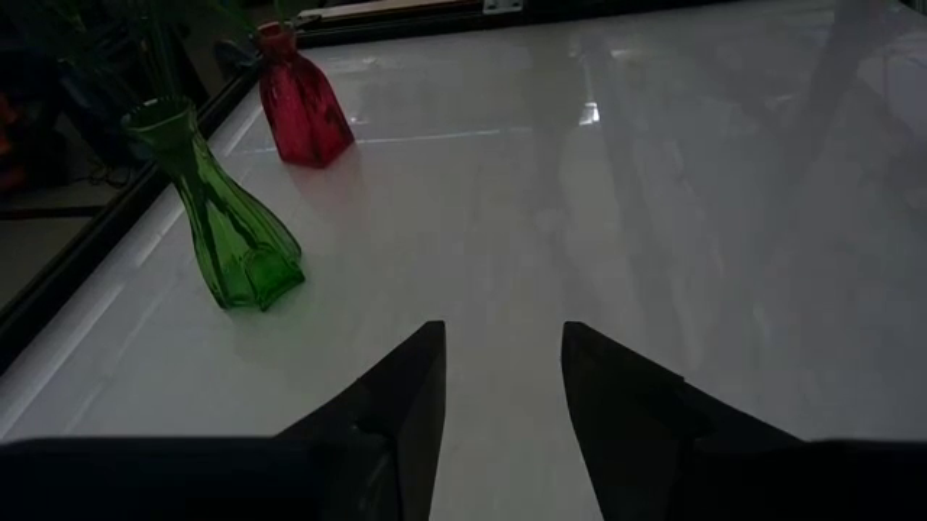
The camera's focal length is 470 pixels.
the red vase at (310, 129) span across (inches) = 2
